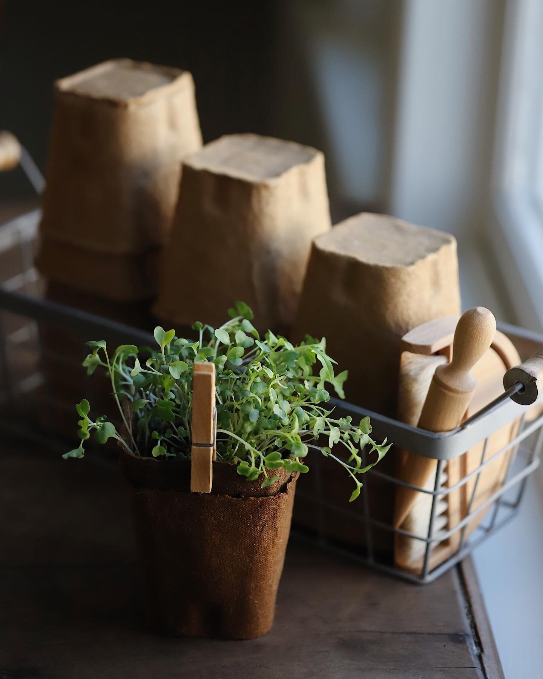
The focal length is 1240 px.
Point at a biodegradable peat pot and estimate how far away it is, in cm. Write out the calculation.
Position in the image: (244, 229)
Edge pixels: (189, 324), (286, 141)
Apparent size = √((286 − 189)² + (324 − 141)²) = 207 px
Physical size ≈ 13.4 cm
Depth = focal length × physical size / apparent size = 1240 × 13.4 / 207 = 80.3 cm
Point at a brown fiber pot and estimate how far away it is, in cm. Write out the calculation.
Position in the image: (209, 547)
Edge pixels: (168, 462), (251, 638)
Apparent size = √((251 − 168)² + (638 − 462)²) = 195 px
Physical size ≈ 10.9 cm
Depth = focal length × physical size / apparent size = 1240 × 10.9 / 195 = 69.3 cm
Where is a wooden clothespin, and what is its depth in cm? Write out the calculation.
Position in the image: (203, 427)
Edge pixels: (201, 492), (203, 362)
Apparent size = √((203 − 201)² + (492 − 362)²) = 130 px
Physical size ≈ 6.6 cm
Depth = focal length × physical size / apparent size = 1240 × 6.6 / 130 = 63.0 cm
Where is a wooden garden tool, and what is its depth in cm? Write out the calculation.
Position in the image: (443, 419)
Edge pixels: (407, 565), (471, 309)
Apparent size = √((471 − 407)² + (565 − 309)²) = 264 px
Physical size ≈ 14.8 cm
Depth = focal length × physical size / apparent size = 1240 × 14.8 / 264 = 69.5 cm
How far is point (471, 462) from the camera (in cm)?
75.5
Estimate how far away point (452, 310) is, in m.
0.775
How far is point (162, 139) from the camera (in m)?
0.857
